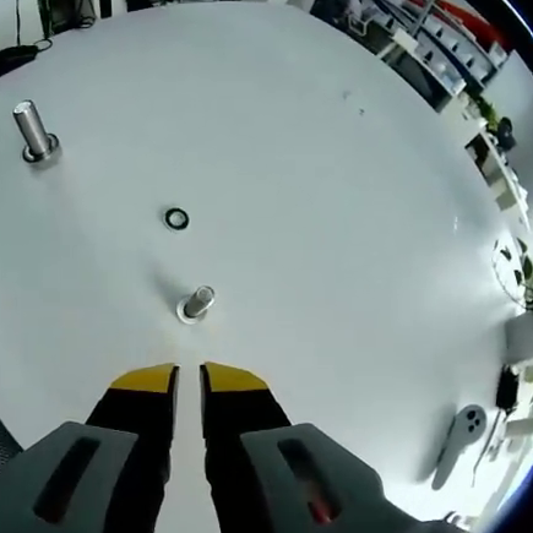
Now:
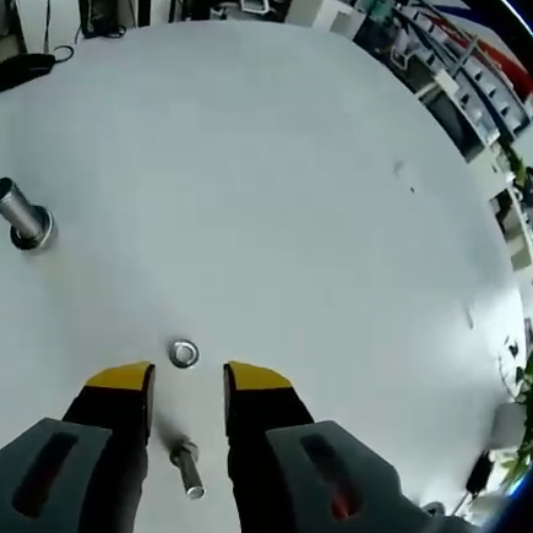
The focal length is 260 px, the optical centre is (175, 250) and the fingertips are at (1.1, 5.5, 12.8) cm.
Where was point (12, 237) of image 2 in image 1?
[24, 156]
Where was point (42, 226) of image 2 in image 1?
[49, 145]
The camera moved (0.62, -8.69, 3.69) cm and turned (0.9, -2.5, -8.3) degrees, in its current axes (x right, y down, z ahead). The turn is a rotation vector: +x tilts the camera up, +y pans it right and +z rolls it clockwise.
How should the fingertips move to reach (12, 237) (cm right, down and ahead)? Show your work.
In image 1: (24, 156)
Lens distortion: too large to triangulate
Depth ≈ 16.3 cm
Right of the camera ≈ -11.9 cm
Down from the camera ≈ -1.0 cm
From the fingertips = (right, down, depth) - fingertips = (-11.9, -1.0, 16.3) - (1.1, 5.5, 12.8) = (-13.0, -6.5, 3.5) cm
Between the fingers? no
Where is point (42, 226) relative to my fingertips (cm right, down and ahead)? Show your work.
In image 1: (49, 145)
Lens distortion: too large to triangulate
Depth ≈ 16.6 cm
Right of the camera ≈ -9.4 cm
Down from the camera ≈ -1.7 cm
From the fingertips = (right, down, depth) - fingertips = (-9.4, -1.7, 16.6) - (1.1, 5.5, 12.8) = (-10.5, -7.2, 3.8) cm
Between the fingers? no
